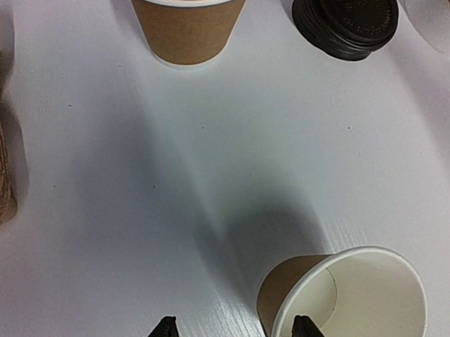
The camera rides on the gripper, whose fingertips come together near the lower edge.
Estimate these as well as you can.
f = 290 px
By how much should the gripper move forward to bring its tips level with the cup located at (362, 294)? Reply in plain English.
Estimated 0.061 metres.
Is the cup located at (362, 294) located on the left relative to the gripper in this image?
no
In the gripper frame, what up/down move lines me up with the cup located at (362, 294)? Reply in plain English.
Move 0.054 metres down.
